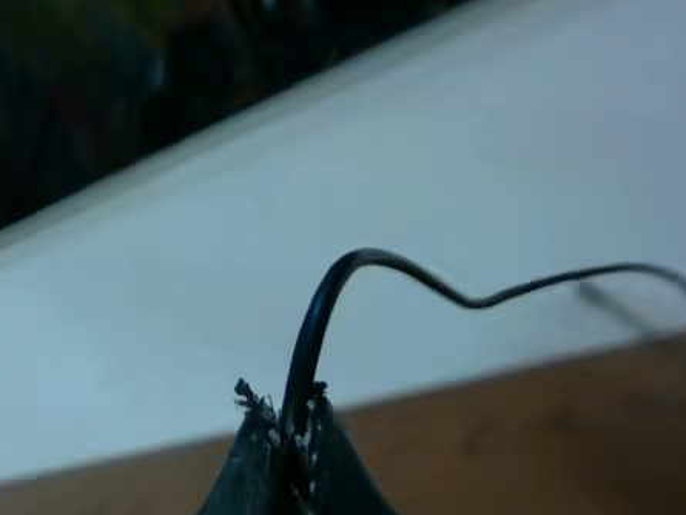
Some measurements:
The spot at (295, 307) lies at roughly 57.2 centimeters from the camera.
